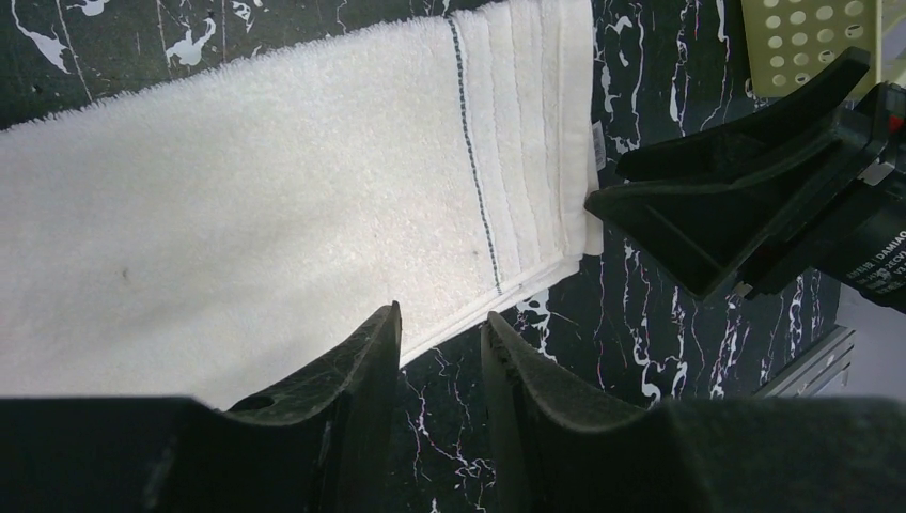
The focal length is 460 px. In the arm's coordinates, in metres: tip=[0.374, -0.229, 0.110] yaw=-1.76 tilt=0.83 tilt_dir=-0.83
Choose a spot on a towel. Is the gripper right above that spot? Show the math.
Towel: pixel (354, 173)
Spot straight below the gripper: (346, 266)
Error right in the image ≈ 0.006 m
Error up in the image ≈ 0.042 m
Image right, in the arm's axes = (cos(yaw), sin(yaw)) = (cos(-1.76), sin(-1.76)) = (-0.188, -0.982)
Image up, in the arm's axes = (-sin(yaw), cos(yaw)) = (0.982, -0.188)
Move = error right × image right + error up × image up = 0.006 × (-0.188, -0.982) + 0.042 × (0.982, -0.188) = (0.040, -0.014) m
Goal = tip + move = (0.374, -0.229) + (0.040, -0.014) = (0.414, -0.243) m
Length of the move = √(0.040² + (-0.014)²) = 0.042 m
Lined up (within 0.02 m)? 0.042 ≥ 0.02, so no
